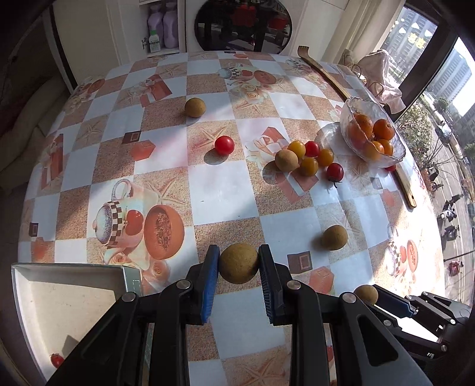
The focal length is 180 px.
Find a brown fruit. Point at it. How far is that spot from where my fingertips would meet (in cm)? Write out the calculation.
Where the fingertips would meet: pixel (238, 250), depth ~ 13.1 cm
Brown fruit: pixel (238, 263), depth ~ 10.6 cm
Forward = object depth - fingertip depth = 10.6 - 13.1 = -2.5 cm
Right of the fingertips ~ 0.0 cm
Down from the fingertips ~ 0.1 cm
Straight-line distance = sqrt(forward**2 + right**2 + down**2) = sqrt((-2.5)**2 + 0.0**2 + 0.1**2) = 2.5 cm
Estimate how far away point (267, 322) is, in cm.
14.1
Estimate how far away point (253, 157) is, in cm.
20.3
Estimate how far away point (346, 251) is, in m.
0.174
